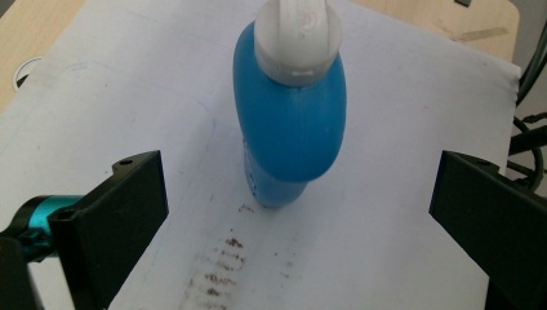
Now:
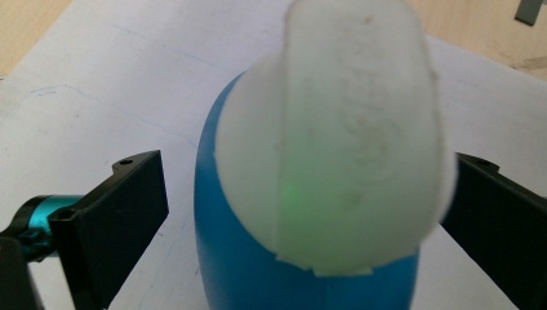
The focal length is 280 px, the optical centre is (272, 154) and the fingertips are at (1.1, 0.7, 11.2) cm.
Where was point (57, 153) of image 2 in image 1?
[92, 115]
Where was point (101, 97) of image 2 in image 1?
[124, 70]
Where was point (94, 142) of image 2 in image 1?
[122, 106]
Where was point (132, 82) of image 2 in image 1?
[149, 57]
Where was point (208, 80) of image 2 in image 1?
[211, 54]
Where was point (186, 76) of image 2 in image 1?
[193, 52]
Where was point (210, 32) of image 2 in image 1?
[210, 16]
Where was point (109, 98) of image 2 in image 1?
[130, 71]
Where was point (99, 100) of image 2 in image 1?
[123, 72]
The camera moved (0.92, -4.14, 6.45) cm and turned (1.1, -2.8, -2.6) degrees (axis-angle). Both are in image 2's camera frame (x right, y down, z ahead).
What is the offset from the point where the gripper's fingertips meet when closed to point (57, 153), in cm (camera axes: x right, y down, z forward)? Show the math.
Match in image 1: (92, 115)
Lens distortion: small
With the camera's turn undone = (92, 115) rotated by (-1.1, 2.8, 2.6) degrees = (113, 114)
Parallax in x = 113 - 57 = 56 px
Pixels from centre = 113 - 272 = -159 px
Depth = (focal length · move right - pixels from centre · move ahead) / parallax = (280 · 0.92 - (-159) · 6.45) / 56 = (257.6 - (-1025.55)) / 56 = 1283.15 / 56 = 22.9 cm
Right of the camera = (x - centre x) · depth / focal length = (57 - 272) · 22.9 / 280 = -17.6 cm
Down from the camera = (y - centre y) · depth / focal length = (153 - 154) · 22.9 / 280 = -0.1 cm
Offset = (right, down, depth) - fingertips = (-17.6, -0.1, 22.9) - (1.1, 0.7, 11.2) = (-18.7, -0.8, 11.7) cm
Would the fingertips close on that exact spot? no
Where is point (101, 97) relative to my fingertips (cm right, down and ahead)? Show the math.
Match in image 1: (124, 70)
Lens distortion: small
With the camera's turn undone = (124, 70) rotated by (-1.1, 2.8, 2.6) degrees = (146, 72)
Parallax in x = 146 - 101 = 45 px
Pixels from centre = 146 - 272 = -126 px
Depth = (focal length · move right - pixels from centre · move ahead) / parallax = (280 · 0.92 - (-126) · 6.45) / 45 = (257.6 - (-812.7)) / 45 = 1070.3 / 45 = 23.8 cm
Right of the camera ≈ -14.7 cm
Down from the camera ≈ -4.9 cm
Offset = (right, down, depth) - fingertips = (-14.7, -4.9, 23.8) - (1.1, 0.7, 11.2) = (-15.8, -5.6, 12.6) cm
Would the fingertips close on that exact spot? no
